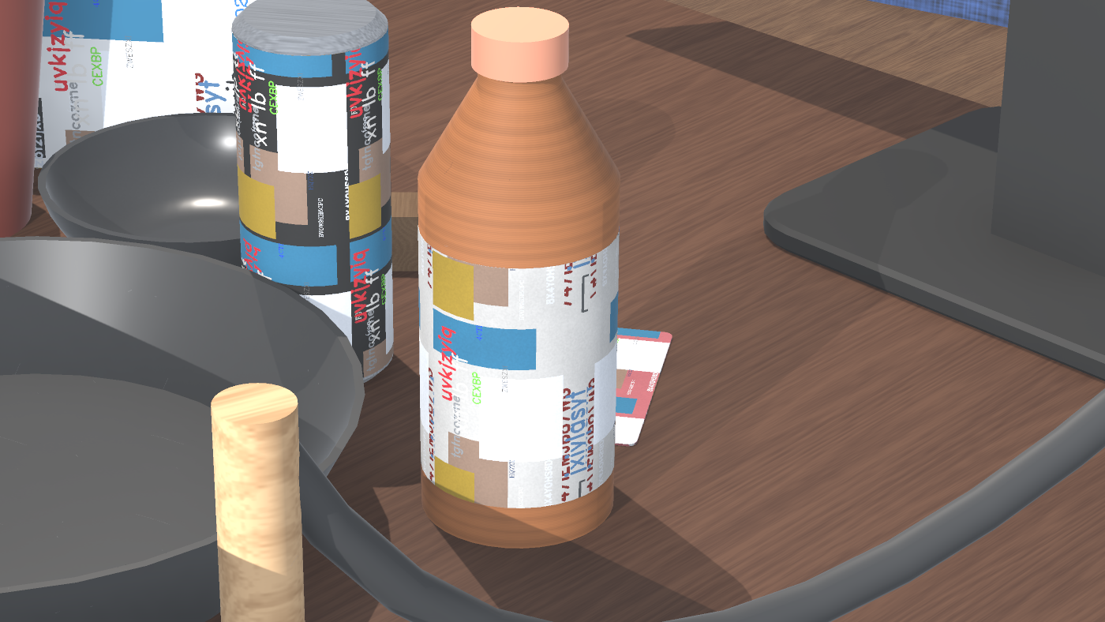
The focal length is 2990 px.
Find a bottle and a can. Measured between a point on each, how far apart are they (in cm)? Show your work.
Bottle: pixel (518, 298), depth: about 92.2 cm
Can: pixel (318, 160), depth: about 101.2 cm
Difference across the image: about 8.3 cm
Depth difference = 101.2 - 92.2 = 9.0 cm
Total distance = sqrt(difference across the image^2 + depth difference^2) = sqrt(8.3^2 + 9.0^2) = 12.2 cm
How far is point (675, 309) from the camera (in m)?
1.118
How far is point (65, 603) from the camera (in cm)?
86.5
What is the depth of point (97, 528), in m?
0.964
